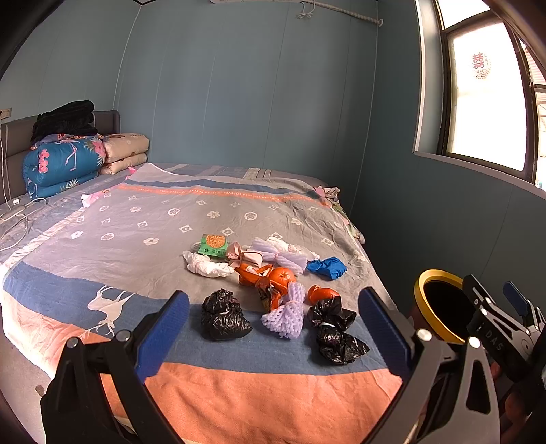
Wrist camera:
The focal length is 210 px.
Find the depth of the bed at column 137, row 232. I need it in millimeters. 549 millimeters.
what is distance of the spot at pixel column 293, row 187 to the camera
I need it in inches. 40.8 inches.
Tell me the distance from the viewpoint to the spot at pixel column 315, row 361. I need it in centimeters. 27.1 centimeters.
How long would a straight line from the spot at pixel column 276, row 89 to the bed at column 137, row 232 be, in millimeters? 1629 millimeters.
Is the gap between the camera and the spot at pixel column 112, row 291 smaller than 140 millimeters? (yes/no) No.
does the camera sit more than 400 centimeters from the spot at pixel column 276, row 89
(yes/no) No.
